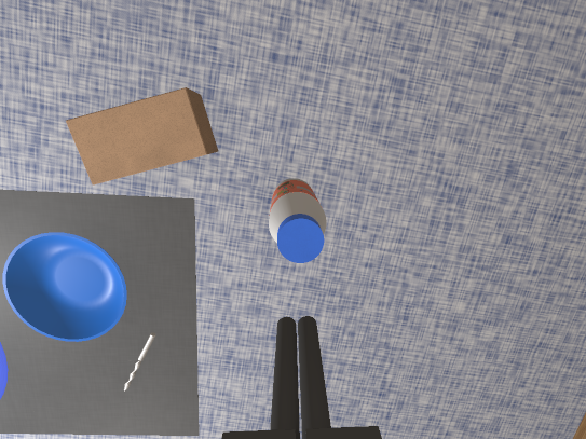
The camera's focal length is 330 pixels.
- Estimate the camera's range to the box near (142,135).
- It's about 10.7 inches away.
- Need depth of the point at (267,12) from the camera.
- It's 11.8 inches away.
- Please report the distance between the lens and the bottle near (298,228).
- It's 8.1 inches away.
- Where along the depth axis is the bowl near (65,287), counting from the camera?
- Roughly 14.0 inches.
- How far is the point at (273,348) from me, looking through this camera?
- It's 15.3 inches away.
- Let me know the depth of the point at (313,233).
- Roughly 8.2 inches.
